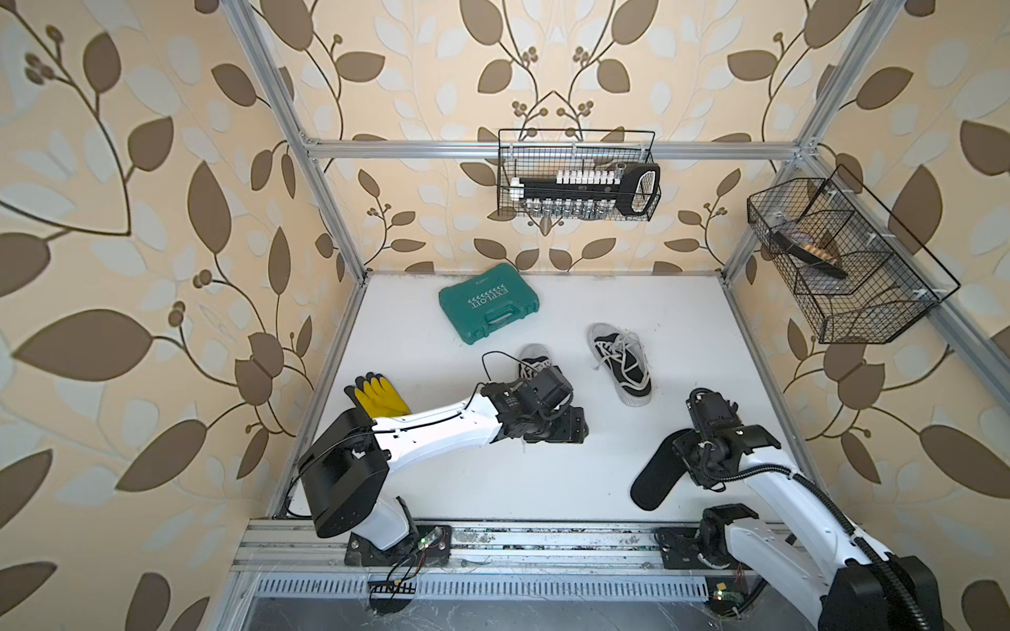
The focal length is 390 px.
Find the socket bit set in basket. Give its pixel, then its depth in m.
(633, 188), 0.853 m
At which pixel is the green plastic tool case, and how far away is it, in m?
(483, 303), 1.089 m
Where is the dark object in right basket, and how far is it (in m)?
(778, 241), 0.783 m
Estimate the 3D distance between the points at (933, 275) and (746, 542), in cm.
54.2
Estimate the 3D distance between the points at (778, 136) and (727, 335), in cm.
51.4
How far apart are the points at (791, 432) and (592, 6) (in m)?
1.046
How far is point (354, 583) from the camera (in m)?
0.720
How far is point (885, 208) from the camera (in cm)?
70.3
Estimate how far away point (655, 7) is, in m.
0.737
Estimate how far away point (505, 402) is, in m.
0.592
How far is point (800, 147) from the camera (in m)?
0.915
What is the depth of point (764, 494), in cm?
54.6
